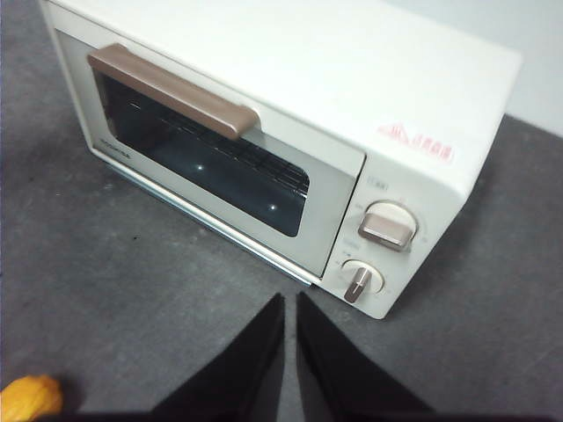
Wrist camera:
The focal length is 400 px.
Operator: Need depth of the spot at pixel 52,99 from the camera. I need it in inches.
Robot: Estimated at 21.2 in.
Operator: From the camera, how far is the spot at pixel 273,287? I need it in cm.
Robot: It's roughly 40.2 cm from the lens.
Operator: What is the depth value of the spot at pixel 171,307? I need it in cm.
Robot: About 37.4 cm from the camera.
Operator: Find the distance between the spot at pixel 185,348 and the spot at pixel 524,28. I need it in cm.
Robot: It's about 62.7 cm.
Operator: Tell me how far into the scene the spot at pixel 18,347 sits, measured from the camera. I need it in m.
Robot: The camera is 0.334 m from the spot at pixel 18,347.
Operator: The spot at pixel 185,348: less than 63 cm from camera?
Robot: Yes.
